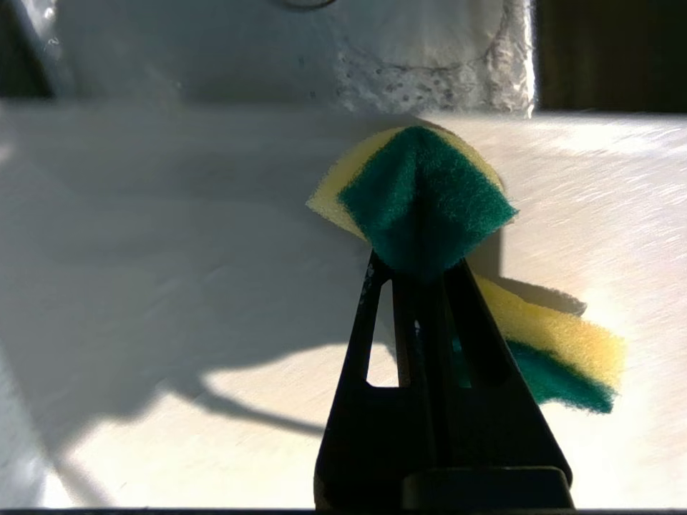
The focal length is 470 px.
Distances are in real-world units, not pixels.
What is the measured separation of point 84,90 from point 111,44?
0.046m

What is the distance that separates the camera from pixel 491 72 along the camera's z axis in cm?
53.2

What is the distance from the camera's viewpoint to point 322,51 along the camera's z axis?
474 mm

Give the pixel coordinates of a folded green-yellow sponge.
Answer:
(423,201)

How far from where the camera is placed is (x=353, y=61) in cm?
48.8

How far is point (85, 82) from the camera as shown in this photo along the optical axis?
414 millimetres

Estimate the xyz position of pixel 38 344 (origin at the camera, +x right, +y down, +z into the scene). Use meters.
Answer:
(-0.167, 0.048, 0.263)

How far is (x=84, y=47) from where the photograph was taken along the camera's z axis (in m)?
0.409

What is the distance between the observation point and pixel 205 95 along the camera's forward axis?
0.449 metres

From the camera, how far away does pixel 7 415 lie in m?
0.271

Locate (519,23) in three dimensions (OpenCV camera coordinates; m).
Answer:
(0.203, -0.270, 0.523)

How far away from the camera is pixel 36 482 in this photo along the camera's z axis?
0.285m
